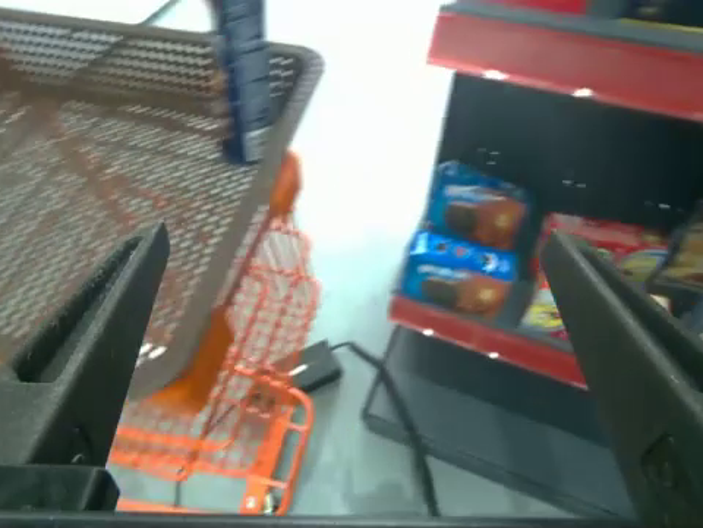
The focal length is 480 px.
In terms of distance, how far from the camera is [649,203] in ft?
2.055

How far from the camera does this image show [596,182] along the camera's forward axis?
638 millimetres

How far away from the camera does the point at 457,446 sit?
95.5cm

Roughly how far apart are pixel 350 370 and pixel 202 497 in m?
0.403

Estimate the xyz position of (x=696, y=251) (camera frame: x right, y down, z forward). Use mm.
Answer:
(406, -14, 596)

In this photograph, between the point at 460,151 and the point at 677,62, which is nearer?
the point at 677,62

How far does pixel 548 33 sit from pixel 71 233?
1.387ft

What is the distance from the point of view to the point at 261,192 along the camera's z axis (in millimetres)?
355

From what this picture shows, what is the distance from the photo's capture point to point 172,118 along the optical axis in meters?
0.495

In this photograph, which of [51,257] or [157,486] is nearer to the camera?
[51,257]

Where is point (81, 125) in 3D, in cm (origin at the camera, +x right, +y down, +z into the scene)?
(-28.0, -14.4, 48.7)

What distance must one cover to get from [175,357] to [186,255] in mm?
152

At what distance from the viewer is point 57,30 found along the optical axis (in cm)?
46.0

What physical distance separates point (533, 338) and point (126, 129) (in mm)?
562

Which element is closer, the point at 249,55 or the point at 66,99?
the point at 249,55

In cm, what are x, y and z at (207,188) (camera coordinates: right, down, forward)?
(-13.3, -7.0, 44.3)

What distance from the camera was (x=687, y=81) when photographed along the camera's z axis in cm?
36.1

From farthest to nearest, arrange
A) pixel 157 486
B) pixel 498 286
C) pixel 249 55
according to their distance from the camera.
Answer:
pixel 157 486 > pixel 498 286 > pixel 249 55

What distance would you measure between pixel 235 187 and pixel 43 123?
0.232m

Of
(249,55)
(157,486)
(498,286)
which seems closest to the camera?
(249,55)

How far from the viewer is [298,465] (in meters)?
0.949

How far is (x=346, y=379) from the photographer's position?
3.572ft

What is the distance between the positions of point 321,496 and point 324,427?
0.450 ft
